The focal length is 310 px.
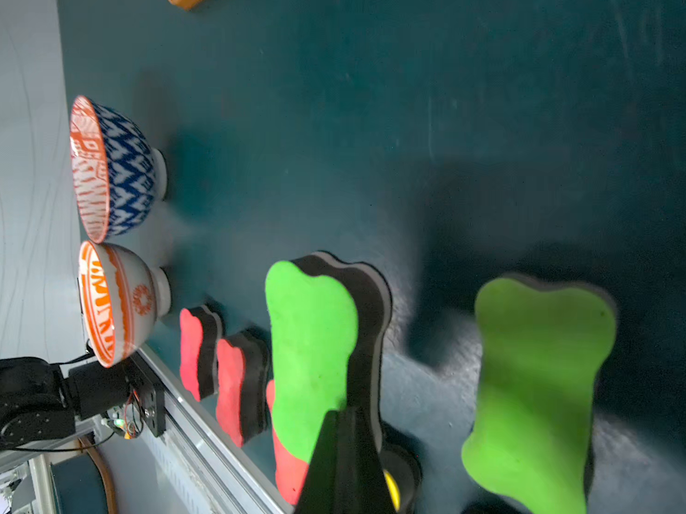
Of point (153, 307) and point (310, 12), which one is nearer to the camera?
point (310, 12)

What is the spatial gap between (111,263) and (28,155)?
42.6cm

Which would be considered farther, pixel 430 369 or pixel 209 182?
pixel 209 182

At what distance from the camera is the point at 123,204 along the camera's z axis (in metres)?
0.244

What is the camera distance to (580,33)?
0.099 meters

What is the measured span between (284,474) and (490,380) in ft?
0.463

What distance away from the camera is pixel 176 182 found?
0.280 m

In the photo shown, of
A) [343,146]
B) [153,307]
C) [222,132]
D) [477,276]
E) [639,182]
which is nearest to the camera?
[639,182]

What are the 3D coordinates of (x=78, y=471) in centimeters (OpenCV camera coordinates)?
(-48.8, 36.7, 55.5)

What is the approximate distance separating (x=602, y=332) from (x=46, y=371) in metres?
0.489

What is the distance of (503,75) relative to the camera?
113 mm

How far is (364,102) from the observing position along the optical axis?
149 mm

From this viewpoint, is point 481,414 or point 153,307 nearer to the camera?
point 481,414

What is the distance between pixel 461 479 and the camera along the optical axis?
13.7 centimetres

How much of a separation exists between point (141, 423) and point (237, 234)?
31.0 cm

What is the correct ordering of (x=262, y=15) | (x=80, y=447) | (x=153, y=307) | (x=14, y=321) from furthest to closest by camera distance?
1. (x=80, y=447)
2. (x=14, y=321)
3. (x=153, y=307)
4. (x=262, y=15)

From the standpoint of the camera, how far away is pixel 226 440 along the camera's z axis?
0.270 metres

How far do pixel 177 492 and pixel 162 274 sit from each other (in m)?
0.247

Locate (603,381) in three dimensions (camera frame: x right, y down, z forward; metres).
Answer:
(0.084, 0.038, 0.105)

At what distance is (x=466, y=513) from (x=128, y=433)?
0.444 m

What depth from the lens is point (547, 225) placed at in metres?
0.110

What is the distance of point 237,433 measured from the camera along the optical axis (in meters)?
0.218

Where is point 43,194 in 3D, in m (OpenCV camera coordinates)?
(-0.520, -0.101, 0.519)
